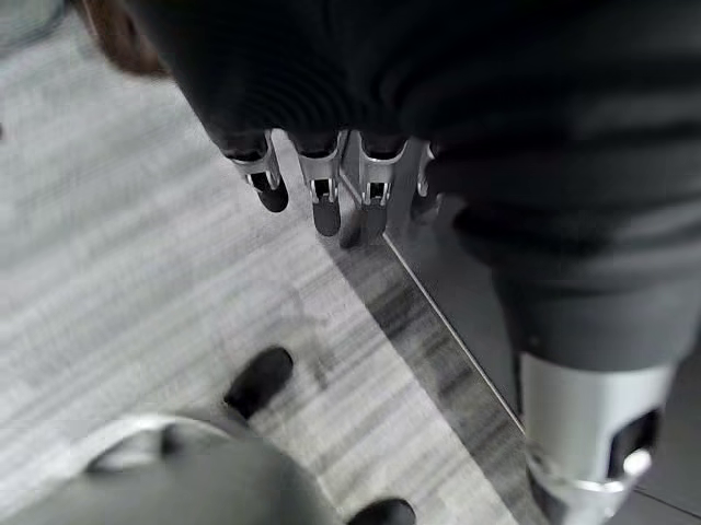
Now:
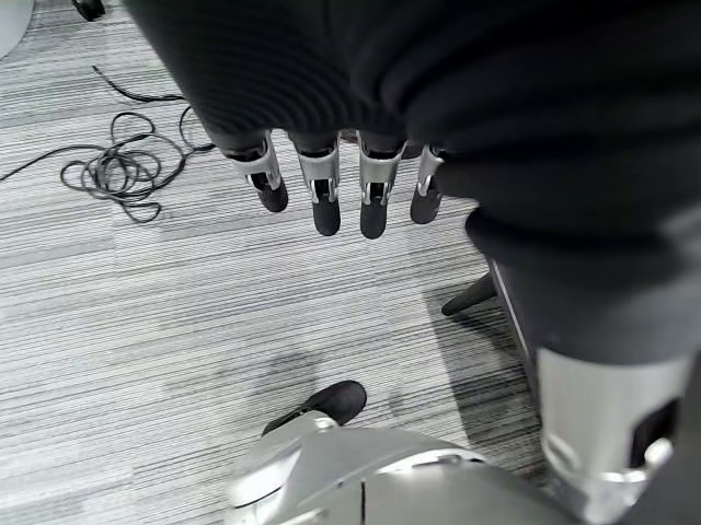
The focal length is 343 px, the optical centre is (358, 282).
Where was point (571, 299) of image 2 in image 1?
on the gripper
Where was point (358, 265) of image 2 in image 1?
[249, 239]
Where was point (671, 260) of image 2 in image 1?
on the gripper
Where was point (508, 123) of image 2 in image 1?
on the gripper
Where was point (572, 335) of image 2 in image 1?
on the gripper
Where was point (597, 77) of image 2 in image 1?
on the gripper
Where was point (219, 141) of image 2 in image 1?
on the gripper
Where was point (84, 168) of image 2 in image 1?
out of view
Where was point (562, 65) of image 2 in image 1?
on the gripper
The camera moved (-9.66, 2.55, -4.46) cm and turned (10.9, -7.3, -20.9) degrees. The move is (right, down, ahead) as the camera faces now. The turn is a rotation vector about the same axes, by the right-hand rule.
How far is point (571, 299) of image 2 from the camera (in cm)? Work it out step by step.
Same point in image 1: it moves with the camera, so can't triangulate
Depth by eye ≈ 6.1 cm
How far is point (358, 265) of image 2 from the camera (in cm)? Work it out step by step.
Same point in image 1: (249, 239)
Lens distortion: small
Corrected for the turn = (249, 239) rotated by (-10.9, 7.3, 20.9) degrees = (306, 277)
Parallax in x = 306 - 358 = -52 px
Pixels from centre = 306 - 358 = -52 px
Depth = (focal length · move right - pixels from centre · move ahead) / parallax = (343 · (-9.66) - (-52) · (-4.46)) / (-52) = (-3313.38 - 231.92) / (-52) = -3545.3 / (-52) = 68.2 cm
